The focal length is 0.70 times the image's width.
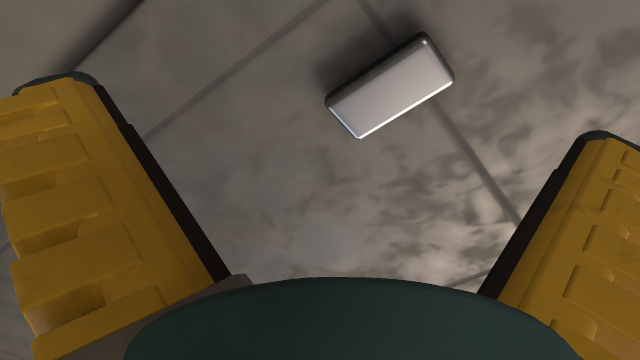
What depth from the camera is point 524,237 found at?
0.08 metres

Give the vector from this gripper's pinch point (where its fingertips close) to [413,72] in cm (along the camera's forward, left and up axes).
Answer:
(15.6, -5.2, 5.8)

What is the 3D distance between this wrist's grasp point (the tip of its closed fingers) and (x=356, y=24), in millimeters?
175

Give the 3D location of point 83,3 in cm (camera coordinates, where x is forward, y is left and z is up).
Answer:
(27.1, 14.2, 10.6)

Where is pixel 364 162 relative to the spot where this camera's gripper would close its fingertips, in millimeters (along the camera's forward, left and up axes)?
(224, -29, 6)

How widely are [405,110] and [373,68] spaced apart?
0.120 ft

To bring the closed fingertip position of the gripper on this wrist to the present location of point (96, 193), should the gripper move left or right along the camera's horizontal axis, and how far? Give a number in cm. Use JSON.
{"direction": "left", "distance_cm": 4.2}

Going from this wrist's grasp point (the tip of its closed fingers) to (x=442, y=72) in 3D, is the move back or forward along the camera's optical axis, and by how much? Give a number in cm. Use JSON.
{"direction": "forward", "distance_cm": 15.6}

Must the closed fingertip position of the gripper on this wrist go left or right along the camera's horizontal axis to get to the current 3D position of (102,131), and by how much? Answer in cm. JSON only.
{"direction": "left", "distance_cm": 4.7}

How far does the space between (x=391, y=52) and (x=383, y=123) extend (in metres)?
0.05

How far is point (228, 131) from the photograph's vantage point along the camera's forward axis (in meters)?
0.33

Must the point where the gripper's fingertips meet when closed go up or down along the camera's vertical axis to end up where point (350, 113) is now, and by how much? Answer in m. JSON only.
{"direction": "up", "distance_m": 0.036}

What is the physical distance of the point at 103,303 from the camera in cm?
6.6

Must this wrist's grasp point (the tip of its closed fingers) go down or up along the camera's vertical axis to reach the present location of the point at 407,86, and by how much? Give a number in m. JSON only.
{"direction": "up", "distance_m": 0.051}

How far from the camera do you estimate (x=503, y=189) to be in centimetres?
35.7

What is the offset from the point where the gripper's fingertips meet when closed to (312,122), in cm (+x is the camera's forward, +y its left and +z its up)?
(20.0, 1.0, 3.3)

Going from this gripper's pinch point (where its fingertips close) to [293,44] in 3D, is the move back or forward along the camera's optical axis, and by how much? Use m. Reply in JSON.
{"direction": "forward", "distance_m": 0.161}

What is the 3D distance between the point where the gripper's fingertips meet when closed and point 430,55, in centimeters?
17.4

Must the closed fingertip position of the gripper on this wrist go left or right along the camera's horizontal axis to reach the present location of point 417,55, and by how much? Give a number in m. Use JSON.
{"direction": "right", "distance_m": 0.053}

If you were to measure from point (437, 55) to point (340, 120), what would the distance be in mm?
73
